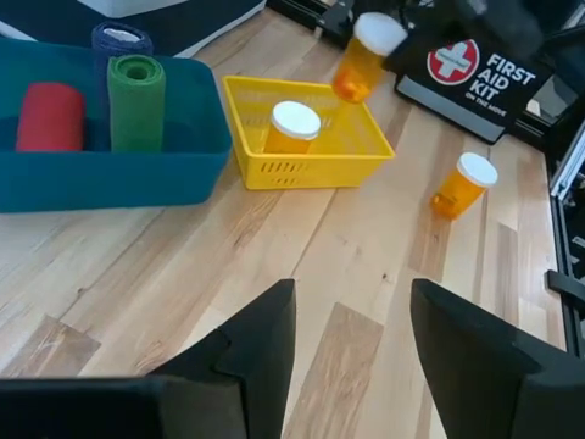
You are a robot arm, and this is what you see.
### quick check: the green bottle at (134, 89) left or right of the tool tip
left

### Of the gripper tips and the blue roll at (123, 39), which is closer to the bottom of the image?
The gripper tips.

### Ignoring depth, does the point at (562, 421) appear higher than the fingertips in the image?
No.

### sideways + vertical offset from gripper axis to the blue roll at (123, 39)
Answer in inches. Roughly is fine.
6 to the left, then 3 up

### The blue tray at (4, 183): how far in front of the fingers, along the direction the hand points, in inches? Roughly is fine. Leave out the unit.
6

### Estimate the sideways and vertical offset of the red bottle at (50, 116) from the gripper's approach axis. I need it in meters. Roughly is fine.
0.22 to the left, then 0.03 up

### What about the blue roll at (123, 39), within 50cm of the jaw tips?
Yes.

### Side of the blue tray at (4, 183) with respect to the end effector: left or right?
left

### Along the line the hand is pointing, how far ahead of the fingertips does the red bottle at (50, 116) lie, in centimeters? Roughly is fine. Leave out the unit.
22

